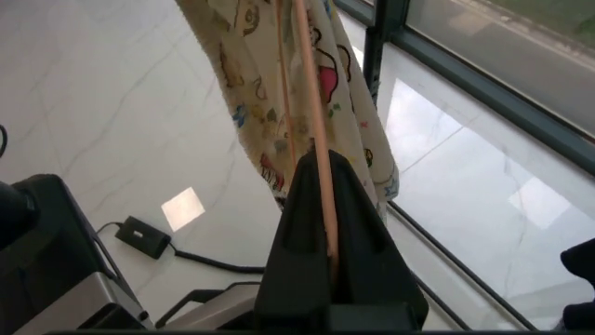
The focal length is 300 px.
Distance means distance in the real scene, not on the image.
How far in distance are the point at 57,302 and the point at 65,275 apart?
3.1cm

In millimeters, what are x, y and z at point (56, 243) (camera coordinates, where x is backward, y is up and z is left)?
(-380, -98, 307)

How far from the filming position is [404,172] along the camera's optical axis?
93.5 centimetres

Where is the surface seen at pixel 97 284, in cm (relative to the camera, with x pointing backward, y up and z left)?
(-34.9, -13.8, 23.4)

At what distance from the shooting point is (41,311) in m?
0.343

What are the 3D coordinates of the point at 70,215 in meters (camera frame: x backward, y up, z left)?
(-0.402, -0.066, 0.306)

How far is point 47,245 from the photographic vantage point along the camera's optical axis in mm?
378

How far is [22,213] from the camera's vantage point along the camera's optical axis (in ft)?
1.248

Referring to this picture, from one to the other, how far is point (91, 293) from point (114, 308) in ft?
0.109

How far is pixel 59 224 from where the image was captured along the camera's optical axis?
1.288 ft

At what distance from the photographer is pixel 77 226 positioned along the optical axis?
1.295ft

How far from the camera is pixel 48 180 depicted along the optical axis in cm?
43.2

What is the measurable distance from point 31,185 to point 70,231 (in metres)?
0.104

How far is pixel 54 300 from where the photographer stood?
1.141 feet

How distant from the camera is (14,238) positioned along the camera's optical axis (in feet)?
1.236
